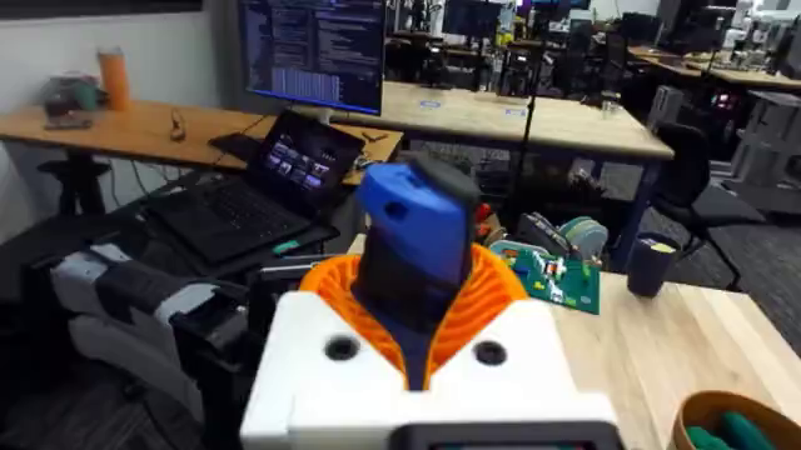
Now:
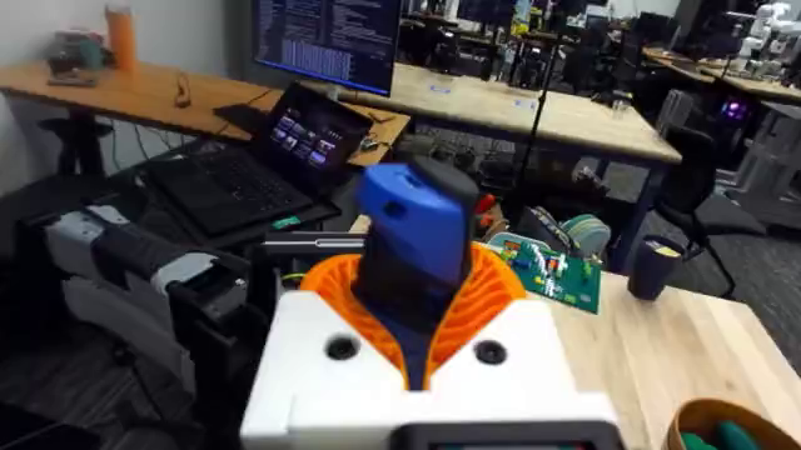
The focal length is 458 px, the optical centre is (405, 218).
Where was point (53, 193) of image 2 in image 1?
[55, 234]
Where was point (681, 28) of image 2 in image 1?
[664, 25]
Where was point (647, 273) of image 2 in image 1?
[645, 270]
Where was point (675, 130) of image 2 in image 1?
[665, 126]
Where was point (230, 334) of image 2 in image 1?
[234, 361]
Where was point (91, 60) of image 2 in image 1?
[86, 102]
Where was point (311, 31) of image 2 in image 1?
[299, 58]
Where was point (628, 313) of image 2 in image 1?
[629, 311]
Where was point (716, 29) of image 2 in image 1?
[699, 23]
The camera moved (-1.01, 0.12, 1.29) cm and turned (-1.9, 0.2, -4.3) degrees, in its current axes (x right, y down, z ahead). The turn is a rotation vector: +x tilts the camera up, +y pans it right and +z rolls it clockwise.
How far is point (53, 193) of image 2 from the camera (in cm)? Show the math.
Same point in image 1: (55, 234)
Lens distortion: small
Without the rotation = (55, 234) rotated by (1.9, -0.2, 4.3) degrees = (53, 192)
Disparity in y = 192 − 193 = -1 px, too small to triangulate
Depth by eye ≈ 171.3 cm
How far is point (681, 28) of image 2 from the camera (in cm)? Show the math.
Same point in image 1: (664, 25)
Lens distortion: small
Without the rotation = (664, 25) rotated by (1.9, -0.2, 4.3) degrees = (680, 28)
Disparity in x = 680 − 681 = -1 px, too small to triangulate
Depth by eye ≈ 516.7 cm
